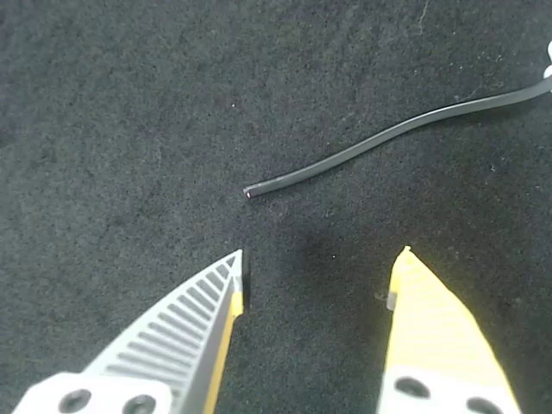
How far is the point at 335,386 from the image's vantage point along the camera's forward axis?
6.65 inches

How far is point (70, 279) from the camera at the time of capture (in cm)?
15.7

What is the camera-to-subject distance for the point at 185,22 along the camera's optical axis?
148 mm

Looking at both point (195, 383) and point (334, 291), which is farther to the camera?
point (334, 291)

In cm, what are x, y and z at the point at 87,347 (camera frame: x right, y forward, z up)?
(-7.3, 16.1, -5.9)

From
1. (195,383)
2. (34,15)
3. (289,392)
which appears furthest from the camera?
(289,392)

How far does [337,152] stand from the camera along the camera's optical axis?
15.7 centimetres

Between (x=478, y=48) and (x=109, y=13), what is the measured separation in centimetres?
14.3

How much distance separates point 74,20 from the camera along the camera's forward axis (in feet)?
0.480

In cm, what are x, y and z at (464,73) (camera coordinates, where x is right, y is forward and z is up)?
(7.9, 15.7, 5.1)

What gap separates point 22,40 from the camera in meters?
0.146

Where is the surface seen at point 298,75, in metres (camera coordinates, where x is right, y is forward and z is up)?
(0.013, 0.153, 0.049)

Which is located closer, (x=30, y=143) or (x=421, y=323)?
(x=421, y=323)

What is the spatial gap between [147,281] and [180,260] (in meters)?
0.016

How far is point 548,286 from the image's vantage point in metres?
0.170

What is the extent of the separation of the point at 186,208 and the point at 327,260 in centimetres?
6.1

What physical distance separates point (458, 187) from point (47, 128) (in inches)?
6.46

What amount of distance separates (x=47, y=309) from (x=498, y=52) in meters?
0.207

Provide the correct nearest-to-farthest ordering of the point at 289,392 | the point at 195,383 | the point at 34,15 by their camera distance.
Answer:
the point at 195,383 → the point at 34,15 → the point at 289,392

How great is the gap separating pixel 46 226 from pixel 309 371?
12.2cm

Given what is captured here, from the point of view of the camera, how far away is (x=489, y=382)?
76 millimetres

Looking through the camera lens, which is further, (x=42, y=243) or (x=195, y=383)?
(x=42, y=243)

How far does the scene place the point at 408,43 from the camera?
0.154m
